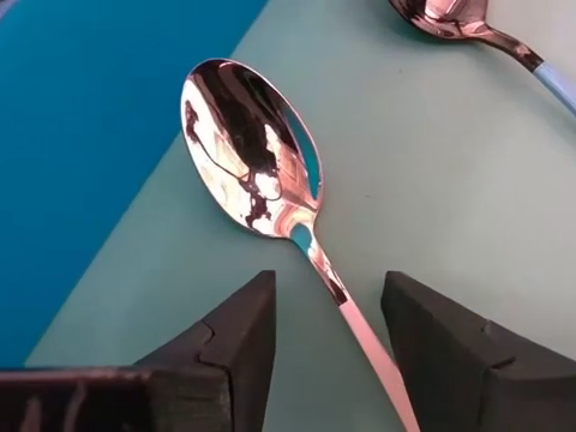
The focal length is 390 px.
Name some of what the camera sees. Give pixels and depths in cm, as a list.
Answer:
- shiny bowl (252, 151): 10.6 cm
- handle (371, 343): 10.1 cm

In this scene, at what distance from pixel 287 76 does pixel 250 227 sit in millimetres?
53

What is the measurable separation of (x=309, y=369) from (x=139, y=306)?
0.172 feet

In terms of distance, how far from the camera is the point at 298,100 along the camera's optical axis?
12.5 cm

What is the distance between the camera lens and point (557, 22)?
0.12 meters

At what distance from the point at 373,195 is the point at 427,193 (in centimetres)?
1.5

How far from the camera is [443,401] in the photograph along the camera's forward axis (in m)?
0.07

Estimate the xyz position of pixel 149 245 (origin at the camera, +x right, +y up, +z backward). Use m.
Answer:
(-0.042, -0.009, -0.120)

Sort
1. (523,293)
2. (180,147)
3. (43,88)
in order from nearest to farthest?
(43,88) < (523,293) < (180,147)

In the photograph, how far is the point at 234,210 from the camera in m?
0.11

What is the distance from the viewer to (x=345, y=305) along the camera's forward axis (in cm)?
10.4

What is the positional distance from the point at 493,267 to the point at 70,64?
11.4cm

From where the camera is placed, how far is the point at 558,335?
9.8cm

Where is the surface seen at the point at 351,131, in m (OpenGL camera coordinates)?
(0.020, 0.026, -0.120)

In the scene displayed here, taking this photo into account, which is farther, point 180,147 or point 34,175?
point 180,147

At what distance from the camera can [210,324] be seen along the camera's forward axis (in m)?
0.07

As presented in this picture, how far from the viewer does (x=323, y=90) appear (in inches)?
4.92

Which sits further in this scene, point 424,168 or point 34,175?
point 424,168
